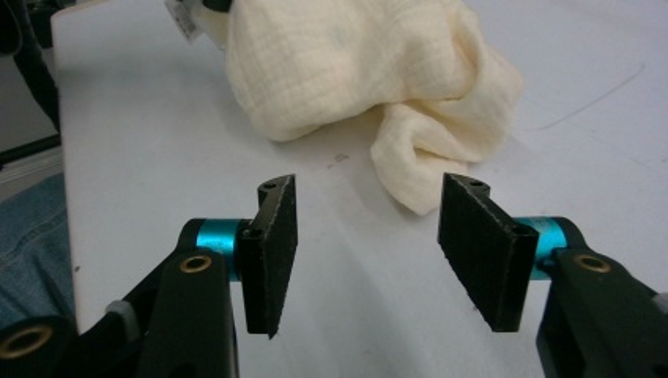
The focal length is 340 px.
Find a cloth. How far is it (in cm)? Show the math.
Location: (328, 59)
Edge pixels: (243, 107), (512, 107)
Span in the image = 512 − 243 = 269 px
Physical span ≈ 15.3 cm
Distance from the camera = focal length × physical span ÷ span in the image = 340 × 15.3 ÷ 269 = 19.3 cm
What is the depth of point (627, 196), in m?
0.181
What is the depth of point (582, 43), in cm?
27.5
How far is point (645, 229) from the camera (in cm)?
16.8
